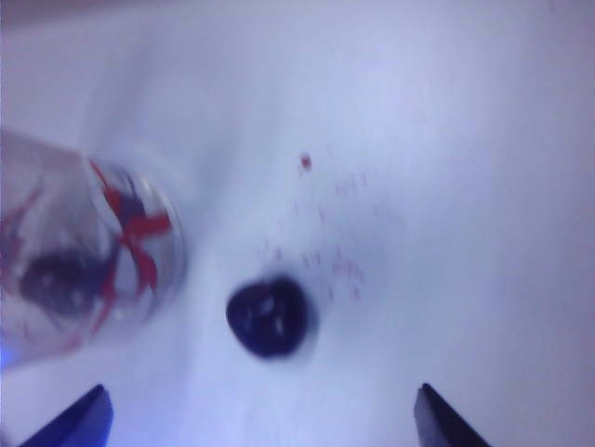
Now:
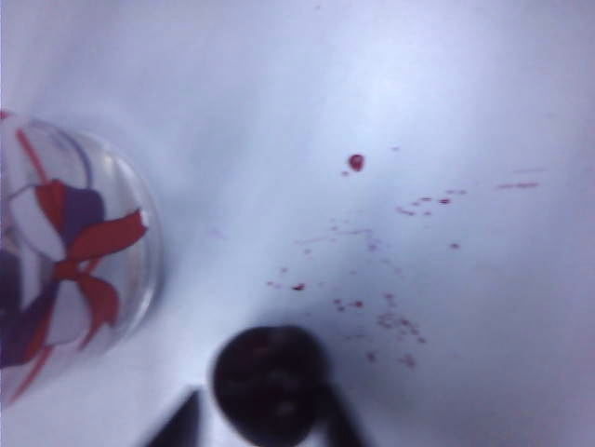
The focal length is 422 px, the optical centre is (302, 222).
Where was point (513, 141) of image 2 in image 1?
[400, 132]
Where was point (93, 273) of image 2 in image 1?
[140, 249]
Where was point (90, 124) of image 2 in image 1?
[130, 165]
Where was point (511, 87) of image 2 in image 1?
[393, 99]
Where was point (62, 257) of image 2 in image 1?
[121, 234]
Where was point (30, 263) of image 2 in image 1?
[104, 234]
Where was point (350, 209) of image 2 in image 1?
[304, 193]
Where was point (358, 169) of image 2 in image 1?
[306, 166]
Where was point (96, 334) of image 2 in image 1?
[143, 291]
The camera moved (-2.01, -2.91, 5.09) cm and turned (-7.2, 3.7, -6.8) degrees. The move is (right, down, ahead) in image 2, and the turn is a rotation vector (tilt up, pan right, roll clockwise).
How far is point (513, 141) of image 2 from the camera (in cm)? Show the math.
Match in image 1: (400, 132)
Lens distortion: small
Corrected for the turn = (400, 132) rotated by (7.2, -3.7, 6.8) degrees = (388, 88)
Shift in x = 388 - 513 = -125 px
Pixels from centre = 388 - 302 = 86 px
Depth = (focal length * move right - pixels from centre * move ahead) / shift = (422 * (-2.01) - 86 * 5.09) / (-125) = (-848.22 - 437.74) / (-125) = -1285.96 / (-125) = 10.3 cm
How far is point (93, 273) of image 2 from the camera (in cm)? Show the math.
Match in image 1: (140, 249)
Lens distortion: small
Corrected for the turn = (140, 249) rotated by (7.2, -3.7, 6.8) degrees = (108, 174)
Shift in y = 174 - 273 = -99 px
Pixels from centre = 174 - 222 = -48 px
Depth = (focal length * move down - pixels from centre * move ahead) / shift = (422 * (-2.91) - (-48) * 5.09) / (-99) = (-1228.02 - (-244.32)) / (-99) = -983.7 / (-99) = 9.9 cm
